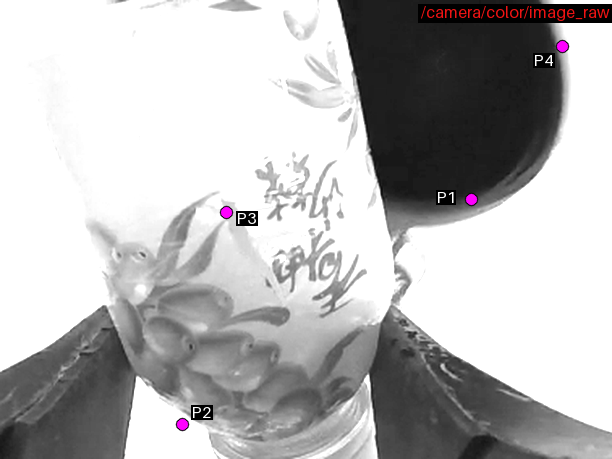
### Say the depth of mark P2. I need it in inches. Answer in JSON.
{"estimate_in": 18}

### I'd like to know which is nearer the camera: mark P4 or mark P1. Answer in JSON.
{"estimate": "mark P1"}

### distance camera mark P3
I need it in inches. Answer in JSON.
{"estimate_in": 4}

